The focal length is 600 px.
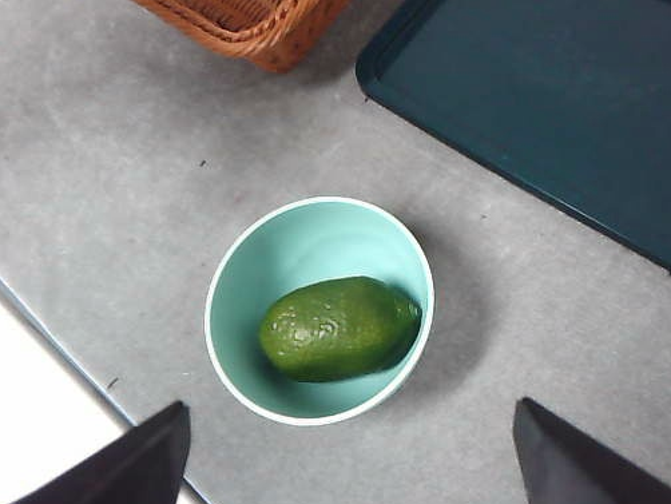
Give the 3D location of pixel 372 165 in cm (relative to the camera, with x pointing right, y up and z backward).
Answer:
(2.4, 5.6, -38.8)

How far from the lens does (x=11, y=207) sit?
1.490 ft

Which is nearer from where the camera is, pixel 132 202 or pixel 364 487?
pixel 364 487

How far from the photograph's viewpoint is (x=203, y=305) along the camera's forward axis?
0.381 meters

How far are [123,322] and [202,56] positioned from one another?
20.8cm

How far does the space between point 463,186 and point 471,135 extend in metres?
0.034

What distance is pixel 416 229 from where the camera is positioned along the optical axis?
0.364 metres

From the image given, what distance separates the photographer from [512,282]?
33.5 cm

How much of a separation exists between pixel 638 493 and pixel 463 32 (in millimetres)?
374

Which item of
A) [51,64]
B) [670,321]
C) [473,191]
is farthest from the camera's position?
[51,64]

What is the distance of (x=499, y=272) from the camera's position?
339mm

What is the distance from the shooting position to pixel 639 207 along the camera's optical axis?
32.9cm

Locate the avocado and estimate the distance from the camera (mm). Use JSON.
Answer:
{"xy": [338, 329], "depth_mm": 298}

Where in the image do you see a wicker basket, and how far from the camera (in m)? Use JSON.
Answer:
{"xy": [249, 2], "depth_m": 0.465}

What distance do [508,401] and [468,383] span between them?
2.3 cm

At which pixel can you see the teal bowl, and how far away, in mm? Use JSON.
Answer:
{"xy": [235, 268], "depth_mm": 326}

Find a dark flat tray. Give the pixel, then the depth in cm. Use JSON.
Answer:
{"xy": [582, 90], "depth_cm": 36.7}

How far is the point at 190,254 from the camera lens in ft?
1.306

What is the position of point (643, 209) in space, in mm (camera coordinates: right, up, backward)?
(169, 23, -328)

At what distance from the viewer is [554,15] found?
15.49 inches

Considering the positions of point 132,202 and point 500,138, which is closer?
point 500,138
